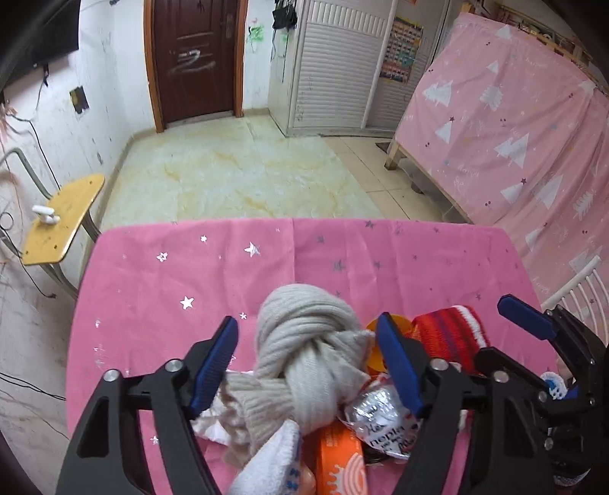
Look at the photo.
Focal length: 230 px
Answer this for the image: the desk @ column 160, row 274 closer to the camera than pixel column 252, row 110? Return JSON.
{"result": true}
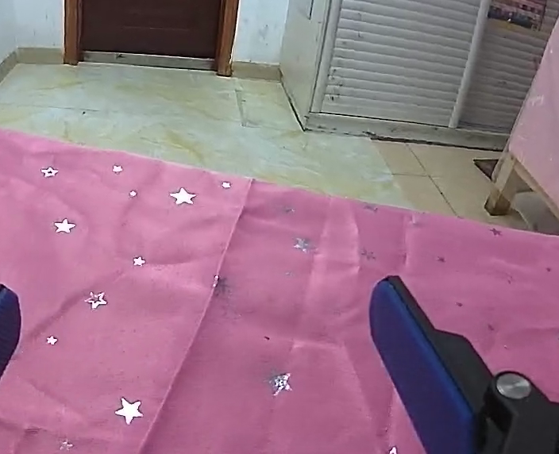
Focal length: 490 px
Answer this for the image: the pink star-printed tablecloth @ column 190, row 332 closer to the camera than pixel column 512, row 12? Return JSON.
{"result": true}
